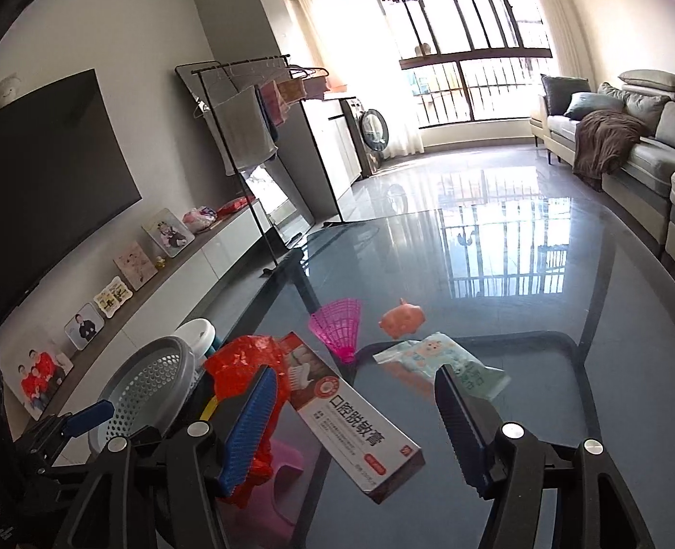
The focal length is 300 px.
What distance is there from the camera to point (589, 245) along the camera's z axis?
333mm

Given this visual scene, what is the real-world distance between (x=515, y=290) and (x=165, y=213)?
60.35 inches

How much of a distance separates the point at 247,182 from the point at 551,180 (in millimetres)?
2054

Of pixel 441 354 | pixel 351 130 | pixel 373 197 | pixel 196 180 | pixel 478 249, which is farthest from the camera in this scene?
pixel 351 130

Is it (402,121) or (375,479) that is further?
(402,121)

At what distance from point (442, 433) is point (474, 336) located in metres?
0.118

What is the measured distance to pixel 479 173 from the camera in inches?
83.66

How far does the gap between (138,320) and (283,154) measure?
1435mm

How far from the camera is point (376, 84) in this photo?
2719 mm

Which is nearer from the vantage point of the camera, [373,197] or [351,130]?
[373,197]

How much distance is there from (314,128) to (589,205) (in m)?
1.719

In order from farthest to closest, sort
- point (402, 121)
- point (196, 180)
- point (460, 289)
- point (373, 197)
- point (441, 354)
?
point (402, 121)
point (373, 197)
point (196, 180)
point (460, 289)
point (441, 354)

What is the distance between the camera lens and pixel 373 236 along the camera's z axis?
58.2 centimetres

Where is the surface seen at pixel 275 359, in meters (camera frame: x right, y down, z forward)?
(-0.053, 0.071, 0.238)

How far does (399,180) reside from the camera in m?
2.472

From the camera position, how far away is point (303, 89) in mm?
1366

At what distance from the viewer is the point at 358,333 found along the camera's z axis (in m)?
0.358

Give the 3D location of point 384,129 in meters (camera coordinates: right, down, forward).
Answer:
(0.482, -1.565, 2.883)

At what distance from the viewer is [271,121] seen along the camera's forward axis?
124.2 cm

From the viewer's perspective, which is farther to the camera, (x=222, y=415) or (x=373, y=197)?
(x=373, y=197)

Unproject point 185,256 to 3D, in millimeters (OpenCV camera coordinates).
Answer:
(-699, -94, 1232)

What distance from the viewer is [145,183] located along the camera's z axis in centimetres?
126.5

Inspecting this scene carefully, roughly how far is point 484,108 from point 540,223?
3.202m
